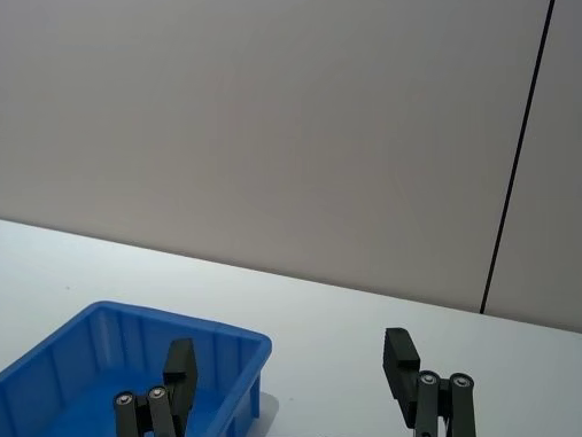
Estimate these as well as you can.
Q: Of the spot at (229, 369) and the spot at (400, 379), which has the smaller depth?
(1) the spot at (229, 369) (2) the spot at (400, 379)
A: 2
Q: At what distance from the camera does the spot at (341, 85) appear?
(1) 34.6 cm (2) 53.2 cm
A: 2
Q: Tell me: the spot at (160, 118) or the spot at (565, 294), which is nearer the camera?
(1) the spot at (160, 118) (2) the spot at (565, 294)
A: 2
